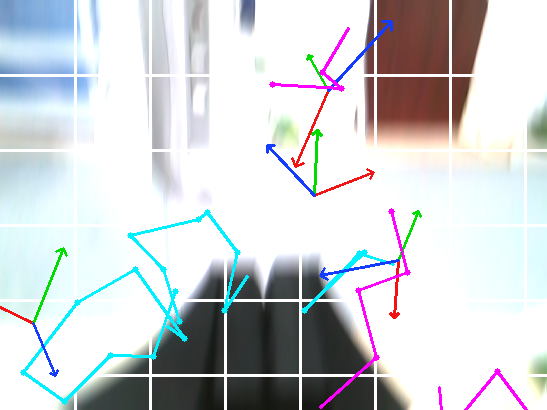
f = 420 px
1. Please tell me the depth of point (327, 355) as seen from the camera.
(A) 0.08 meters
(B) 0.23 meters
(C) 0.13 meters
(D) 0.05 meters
A
